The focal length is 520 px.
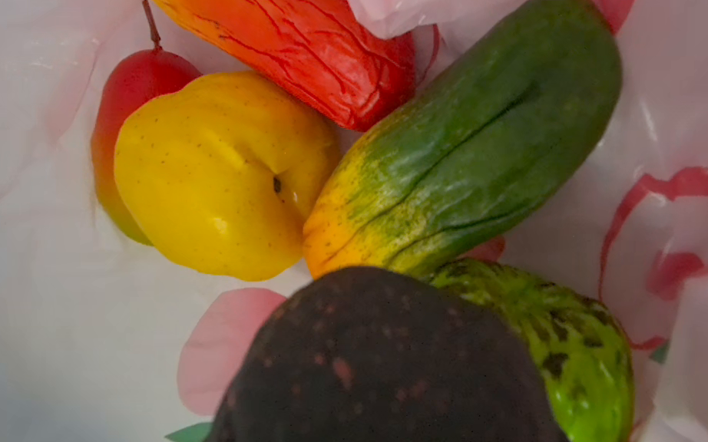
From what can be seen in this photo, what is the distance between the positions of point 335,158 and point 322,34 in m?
0.046

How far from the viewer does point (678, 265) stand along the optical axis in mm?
152

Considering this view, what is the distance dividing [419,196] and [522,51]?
0.045 m

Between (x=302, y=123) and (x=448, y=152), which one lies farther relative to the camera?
(x=302, y=123)

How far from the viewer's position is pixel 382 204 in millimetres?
149

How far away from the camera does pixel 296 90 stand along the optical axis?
169 millimetres

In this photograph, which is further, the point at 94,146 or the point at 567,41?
the point at 94,146

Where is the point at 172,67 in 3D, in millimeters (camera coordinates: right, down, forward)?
(-75, -61, 214)

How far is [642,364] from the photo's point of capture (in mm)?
164

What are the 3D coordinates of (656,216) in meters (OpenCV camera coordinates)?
(0.092, -0.002, 0.152)

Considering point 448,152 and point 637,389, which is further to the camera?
point 637,389

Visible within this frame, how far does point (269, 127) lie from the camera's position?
0.166m

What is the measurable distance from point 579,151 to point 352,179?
0.211ft

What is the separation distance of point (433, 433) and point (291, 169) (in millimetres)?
116

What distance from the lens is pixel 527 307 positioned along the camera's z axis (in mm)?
152

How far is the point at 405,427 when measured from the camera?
6.9cm

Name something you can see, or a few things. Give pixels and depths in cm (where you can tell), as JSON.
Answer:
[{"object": "black avocado", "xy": [382, 429], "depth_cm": 6.9}, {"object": "green lime", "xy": [573, 366], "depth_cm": 14.3}, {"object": "red apple", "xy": [135, 87]}, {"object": "yellow lemon", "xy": [212, 175], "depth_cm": 16.5}, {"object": "green-orange mango", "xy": [469, 142], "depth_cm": 13.1}]

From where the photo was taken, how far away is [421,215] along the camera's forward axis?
0.144 m
